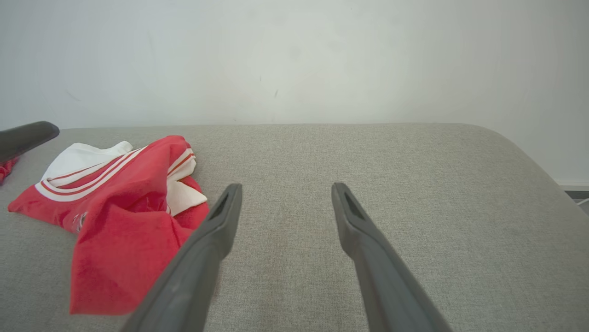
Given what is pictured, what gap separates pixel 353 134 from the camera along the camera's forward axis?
1.237ft

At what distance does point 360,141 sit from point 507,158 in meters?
0.214

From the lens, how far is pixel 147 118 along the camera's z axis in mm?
594

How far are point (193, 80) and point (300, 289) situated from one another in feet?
1.650

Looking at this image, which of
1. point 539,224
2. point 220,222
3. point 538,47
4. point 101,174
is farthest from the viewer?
point 538,47

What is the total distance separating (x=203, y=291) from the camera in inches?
2.60

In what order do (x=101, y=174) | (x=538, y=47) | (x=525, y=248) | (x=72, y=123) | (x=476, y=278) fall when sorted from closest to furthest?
1. (x=476, y=278)
2. (x=525, y=248)
3. (x=101, y=174)
4. (x=538, y=47)
5. (x=72, y=123)

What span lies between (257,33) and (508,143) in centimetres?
48.8

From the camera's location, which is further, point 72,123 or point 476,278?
point 72,123

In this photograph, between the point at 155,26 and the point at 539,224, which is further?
the point at 155,26

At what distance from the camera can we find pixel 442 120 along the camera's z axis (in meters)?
0.526

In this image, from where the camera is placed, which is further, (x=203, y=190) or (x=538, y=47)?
(x=538, y=47)

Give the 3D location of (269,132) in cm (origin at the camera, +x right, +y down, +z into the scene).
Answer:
(-4.2, -5.6, 39.4)

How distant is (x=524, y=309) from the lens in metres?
0.172

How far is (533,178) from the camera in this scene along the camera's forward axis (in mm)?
289

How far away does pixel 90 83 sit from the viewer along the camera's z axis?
54.3cm

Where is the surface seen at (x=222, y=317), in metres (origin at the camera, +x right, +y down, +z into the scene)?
(-0.058, 0.124, 0.181)

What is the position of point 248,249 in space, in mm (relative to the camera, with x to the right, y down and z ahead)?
(-44, 83, 221)

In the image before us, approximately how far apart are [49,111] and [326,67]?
0.779 m

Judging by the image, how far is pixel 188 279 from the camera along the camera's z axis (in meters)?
0.062

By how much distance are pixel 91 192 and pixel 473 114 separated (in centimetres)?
72.1

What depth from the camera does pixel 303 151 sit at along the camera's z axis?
33.5cm

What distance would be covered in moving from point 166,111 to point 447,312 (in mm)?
656
